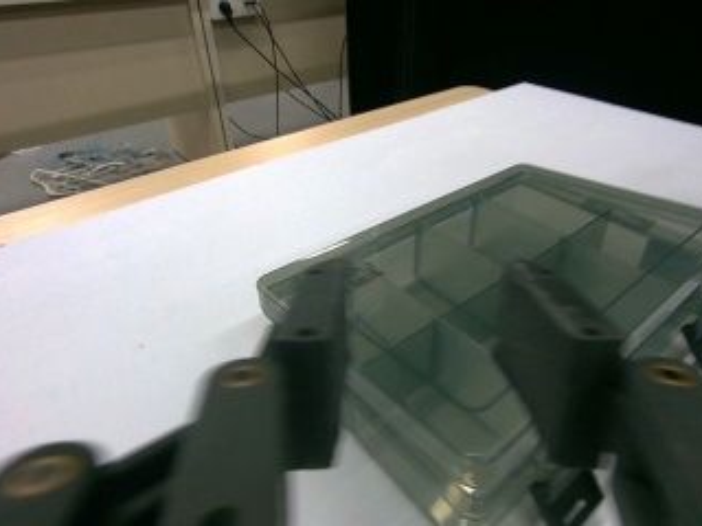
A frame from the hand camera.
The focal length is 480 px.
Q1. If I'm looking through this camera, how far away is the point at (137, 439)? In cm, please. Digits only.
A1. 20.4

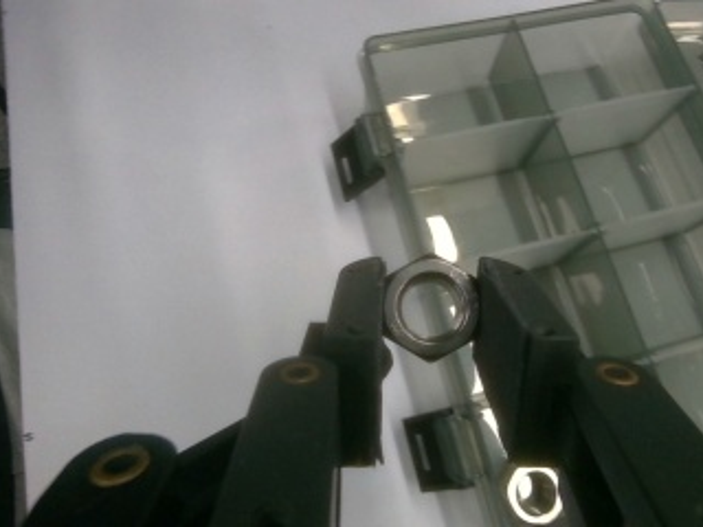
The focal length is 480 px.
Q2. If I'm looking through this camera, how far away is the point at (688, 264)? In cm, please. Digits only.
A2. 20.2

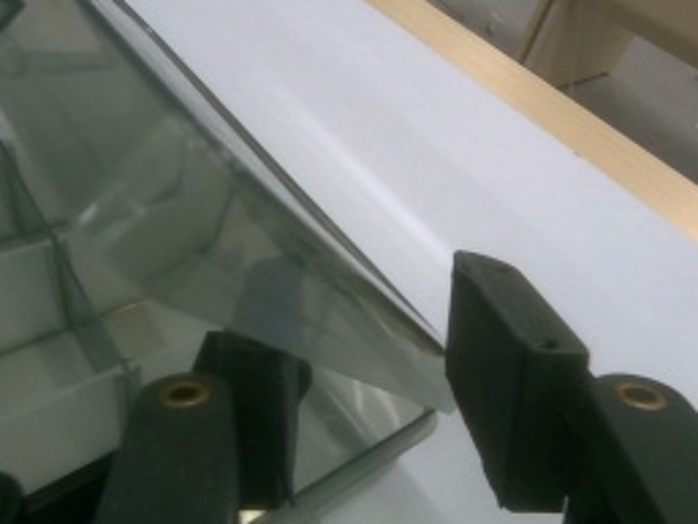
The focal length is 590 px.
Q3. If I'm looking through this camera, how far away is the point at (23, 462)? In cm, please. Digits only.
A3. 13.9

